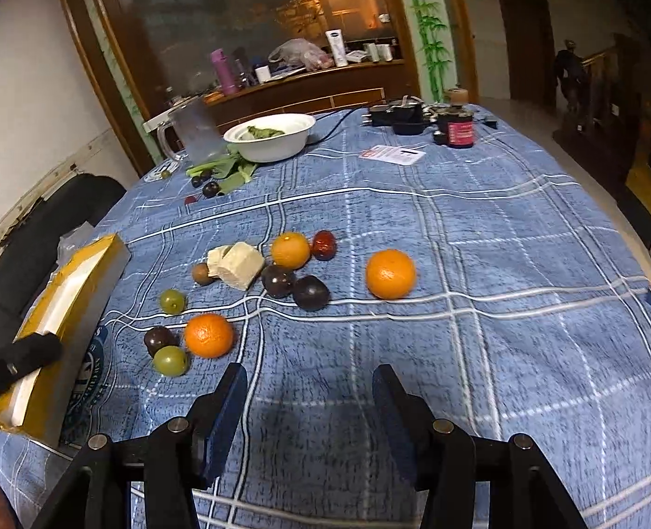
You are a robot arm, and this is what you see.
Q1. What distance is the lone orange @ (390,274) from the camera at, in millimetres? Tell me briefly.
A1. Around 187 mm.

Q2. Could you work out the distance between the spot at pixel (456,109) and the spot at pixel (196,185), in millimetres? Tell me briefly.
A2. Best guess: 449 mm.

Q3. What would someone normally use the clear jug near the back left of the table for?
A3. Holding and pouring drinks

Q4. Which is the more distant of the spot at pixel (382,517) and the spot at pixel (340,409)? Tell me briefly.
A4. Probably the spot at pixel (340,409).

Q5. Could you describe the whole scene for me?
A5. A table covered with a blue cloth patterned with white lines has oranges, dark and green round fruits and some pale chunks scattered across it. A white bowl, a clear jug and some leafy greens sit towards the back, with a yellow and white box on the left. Two black gripper parts reach in from the bottom, and a wooden cabinet with assorted items on its ledge stands behind the table.

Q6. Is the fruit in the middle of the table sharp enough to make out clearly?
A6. Yes, it's reasonably clear

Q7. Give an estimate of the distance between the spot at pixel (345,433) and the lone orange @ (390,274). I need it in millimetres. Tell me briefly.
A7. That's roughly 104 mm.

